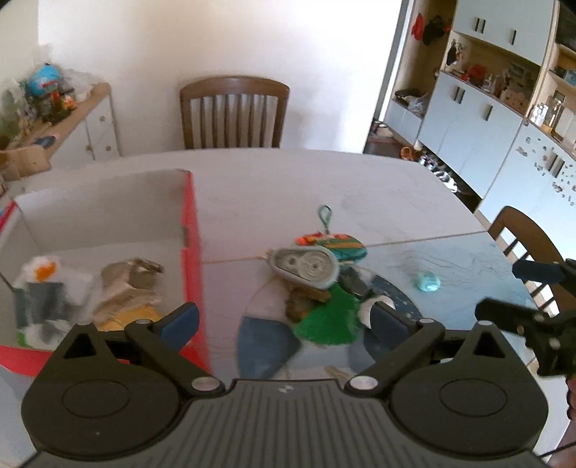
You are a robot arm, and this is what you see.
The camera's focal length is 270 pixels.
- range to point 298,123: 48 inches
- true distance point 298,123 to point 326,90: 9 inches
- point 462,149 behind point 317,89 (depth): 30 inches
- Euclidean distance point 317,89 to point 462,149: 62 inches
